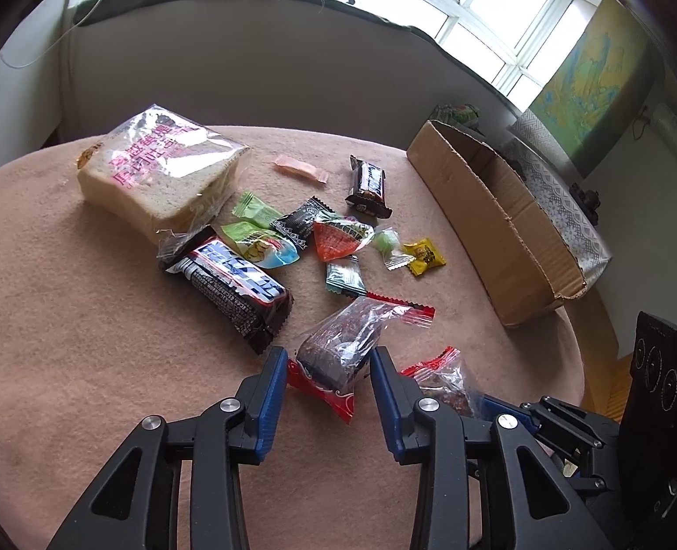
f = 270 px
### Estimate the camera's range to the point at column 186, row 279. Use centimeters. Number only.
13.5

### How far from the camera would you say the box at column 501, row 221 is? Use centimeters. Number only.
20.2

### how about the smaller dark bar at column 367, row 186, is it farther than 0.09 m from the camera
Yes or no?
yes

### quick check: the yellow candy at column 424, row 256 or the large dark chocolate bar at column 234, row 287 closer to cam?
large dark chocolate bar

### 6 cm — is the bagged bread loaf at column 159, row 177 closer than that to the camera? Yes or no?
no

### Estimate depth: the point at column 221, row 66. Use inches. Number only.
17.3

